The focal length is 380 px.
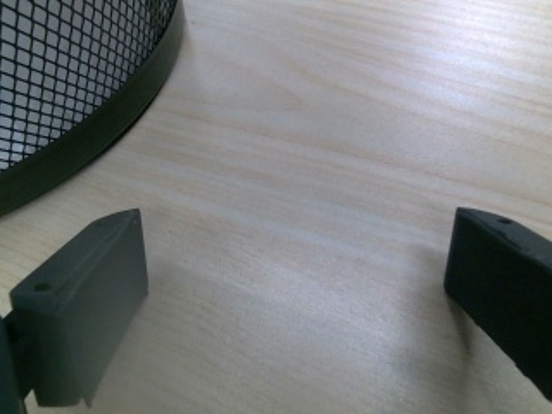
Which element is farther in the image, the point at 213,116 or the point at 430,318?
the point at 213,116

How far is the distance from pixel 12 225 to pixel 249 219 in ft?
0.286

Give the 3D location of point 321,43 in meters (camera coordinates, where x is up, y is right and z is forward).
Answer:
(0.077, 0.022, 0.178)

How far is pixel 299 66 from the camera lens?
0.171 m

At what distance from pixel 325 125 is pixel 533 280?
0.328ft

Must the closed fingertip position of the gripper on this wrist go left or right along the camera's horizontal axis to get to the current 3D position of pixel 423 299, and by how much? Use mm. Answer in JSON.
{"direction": "right", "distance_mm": 42}

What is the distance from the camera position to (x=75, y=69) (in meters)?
0.165

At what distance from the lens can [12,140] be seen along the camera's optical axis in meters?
0.147

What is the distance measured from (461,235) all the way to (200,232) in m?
0.082

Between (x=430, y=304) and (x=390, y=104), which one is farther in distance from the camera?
(x=390, y=104)

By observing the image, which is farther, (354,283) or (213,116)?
(213,116)

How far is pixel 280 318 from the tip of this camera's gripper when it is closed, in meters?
0.029

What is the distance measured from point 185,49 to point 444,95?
12.0 cm

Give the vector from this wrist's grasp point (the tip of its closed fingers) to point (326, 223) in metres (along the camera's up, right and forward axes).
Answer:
(0.001, 0.013, 0.021)

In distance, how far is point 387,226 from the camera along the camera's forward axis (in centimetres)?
13.3

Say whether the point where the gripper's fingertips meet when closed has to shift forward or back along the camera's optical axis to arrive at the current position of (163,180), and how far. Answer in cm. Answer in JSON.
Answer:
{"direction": "forward", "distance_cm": 3.0}

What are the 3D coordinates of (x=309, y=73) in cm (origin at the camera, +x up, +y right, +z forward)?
(6.0, 1.5, 16.9)

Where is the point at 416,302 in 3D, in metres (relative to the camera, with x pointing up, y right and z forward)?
(-0.031, 0.045, 0.121)

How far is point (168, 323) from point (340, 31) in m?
0.153

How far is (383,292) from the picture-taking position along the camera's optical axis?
0.122m

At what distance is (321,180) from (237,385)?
0.076 meters

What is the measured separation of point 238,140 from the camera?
15.1 cm

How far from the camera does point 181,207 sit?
13.6 centimetres

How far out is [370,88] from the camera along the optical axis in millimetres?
164

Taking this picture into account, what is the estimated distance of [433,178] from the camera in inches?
5.62
